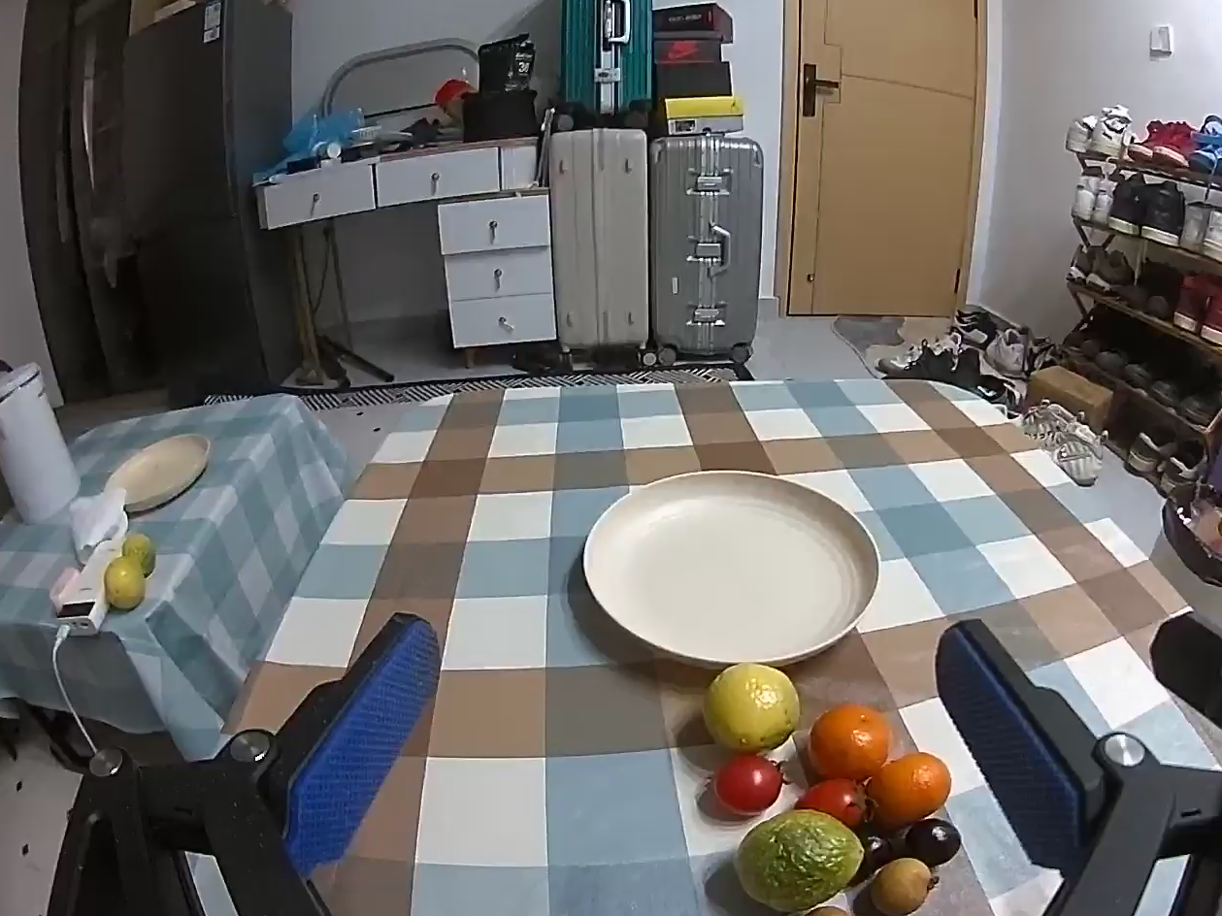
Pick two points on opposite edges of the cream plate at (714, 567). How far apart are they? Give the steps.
True size ~ 19.8 cm
Opposite edges: (584, 569), (877, 569)
Size in pixels = 877 - 584 = 293 px
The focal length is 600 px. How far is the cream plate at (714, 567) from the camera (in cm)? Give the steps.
Depth = focal length * true size / size in pixels = 600 * 19.8 / 293 = 40.5 cm
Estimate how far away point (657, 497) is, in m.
0.458
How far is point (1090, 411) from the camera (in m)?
1.408
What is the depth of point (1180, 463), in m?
1.226
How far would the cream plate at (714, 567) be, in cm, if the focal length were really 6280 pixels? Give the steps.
Depth = focal length * true size / size in pixels = 6280 * 19.8 / 293 = 424.4 cm
